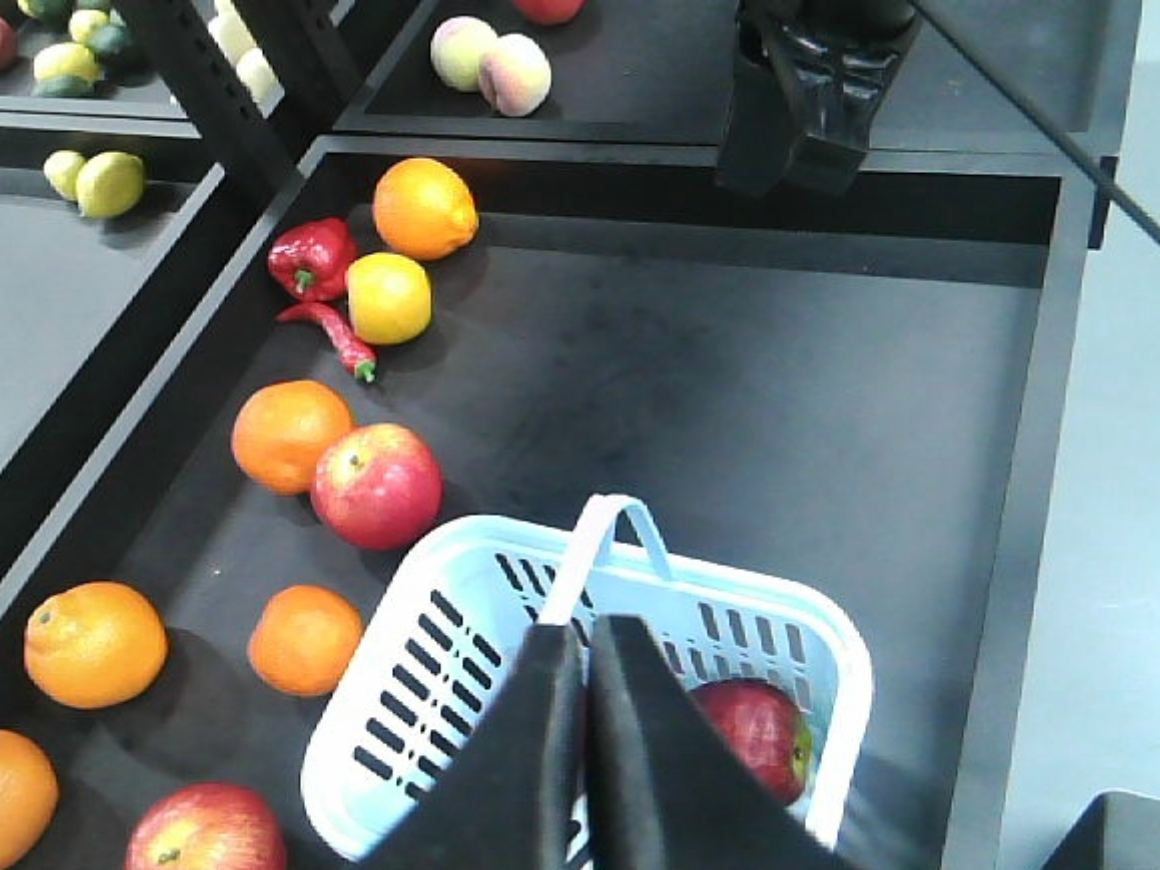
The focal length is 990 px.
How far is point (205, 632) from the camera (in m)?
0.794
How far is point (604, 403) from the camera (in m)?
0.814
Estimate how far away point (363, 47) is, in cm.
117.6
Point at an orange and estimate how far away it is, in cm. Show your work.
Location: (95, 640)
Edge pixels: (70, 590), (118, 703)
Size in pixels = sqrt((118 - 70)^2 + (703 - 590)^2) = 123 px
Physical size ≈ 9.0 cm
Depth = focal length * physical size / size in pixels = 990 * 9.0 / 123 = 72.4 cm
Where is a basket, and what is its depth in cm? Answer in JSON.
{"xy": [487, 576], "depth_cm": 60.8}
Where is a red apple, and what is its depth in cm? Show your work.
Location: (207, 846)
Edge pixels: (125, 866), (285, 866)
Size in pixels = 285 - 125 = 160 px
Physical size ≈ 9.4 cm
Depth = focal length * physical size / size in pixels = 990 * 9.4 / 160 = 58.2 cm
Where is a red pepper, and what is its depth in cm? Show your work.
Location: (309, 259)
Edge pixels: (270, 273), (357, 251)
Size in pixels = sqrt((357 - 270)^2 + (273 - 251)^2) = 90 px
Physical size ≈ 8.5 cm
Depth = focal length * physical size / size in pixels = 990 * 8.5 / 90 = 93.5 cm
